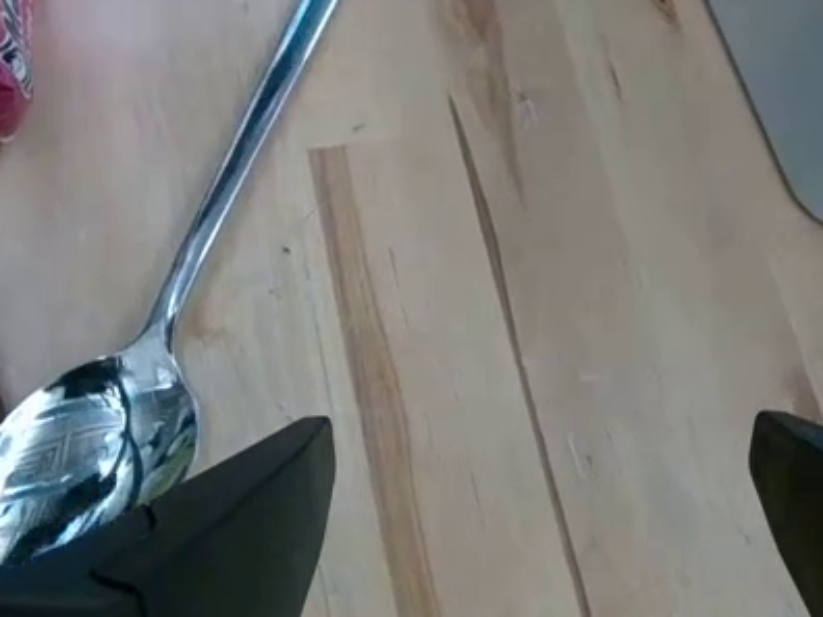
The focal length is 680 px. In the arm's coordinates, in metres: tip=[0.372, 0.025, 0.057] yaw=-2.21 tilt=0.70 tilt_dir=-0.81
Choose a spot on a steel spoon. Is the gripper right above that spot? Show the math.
Steel spoon: pixel (65, 466)
Going straight down, the gripper lands at: (497, 494)
Error right in the picture: about -0.091 m
Error up in the picture: about 0.001 m
Picture right, in the arm's axes = (cos(yaw), sin(yaw)) = (cos(-2.21), sin(-2.21)) = (-0.597, -0.803)
Picture up, in the arm's axes = (-sin(yaw), cos(yaw)) = (0.803, -0.597)
Move = error right * picture right + error up * picture up = -0.091 * (-0.597, -0.803) + 0.001 * (0.803, -0.597) = (0.055, 0.072) m
Target = tip + move = (0.372, 0.025) + (0.055, 0.072) = (0.427, 0.097) m
Length of the move = sqrt(0.055^2 + 0.072^2) = 0.091 m
Lined up (within 0.02 m)? 0.091 >= 0.02, so no
